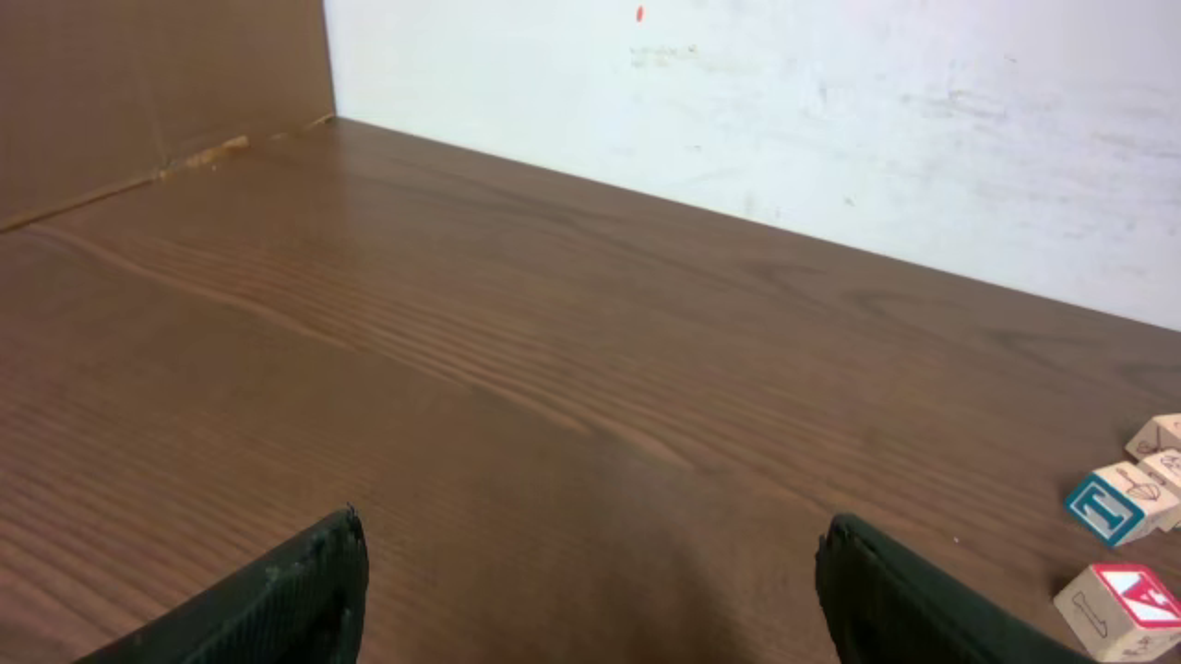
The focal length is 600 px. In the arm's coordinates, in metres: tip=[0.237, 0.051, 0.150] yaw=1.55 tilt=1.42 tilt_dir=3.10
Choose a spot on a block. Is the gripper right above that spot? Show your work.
Block: pixel (1121, 504)
Going straight down, the gripper lands: below the image
Error right in the image: about 0.295 m
Error up in the image: about 0.146 m
Image right, in the arm's axes = (cos(yaw), sin(yaw)) = (cos(1.55), sin(1.55)) = (0.021, 1.000)
Image up, in the arm's axes = (-sin(yaw), cos(yaw)) = (-1.000, 0.021)
Move = error right * image right + error up * image up = 0.295 * (0.021, 1.000) + 0.146 * (-1.000, 0.021) = (-0.140, 0.298) m
Target = tip + move = (0.237, 0.051) + (-0.140, 0.298) = (0.097, 0.349) m
Distance to move = sqrt((-0.140)^2 + 0.298^2) = 0.329 m
Lined up (within 0.02 m)? 0.329 >= 0.02, so no
